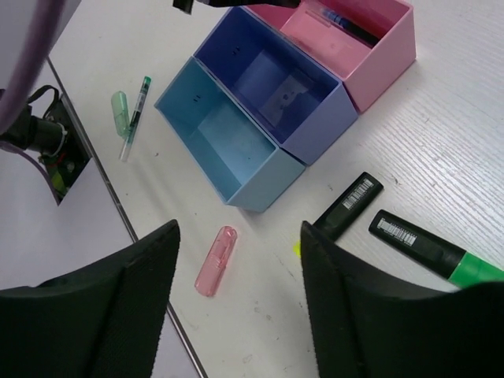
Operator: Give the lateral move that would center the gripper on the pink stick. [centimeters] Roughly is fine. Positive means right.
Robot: -4
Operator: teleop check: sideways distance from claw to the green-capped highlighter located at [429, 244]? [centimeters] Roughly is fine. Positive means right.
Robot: 15
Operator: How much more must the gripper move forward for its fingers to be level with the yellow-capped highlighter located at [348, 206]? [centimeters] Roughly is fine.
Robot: 9
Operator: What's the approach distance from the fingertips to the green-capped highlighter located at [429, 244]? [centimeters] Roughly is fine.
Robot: 5
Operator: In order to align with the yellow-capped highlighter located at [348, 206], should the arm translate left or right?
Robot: right
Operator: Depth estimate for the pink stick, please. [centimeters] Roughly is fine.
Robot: 36
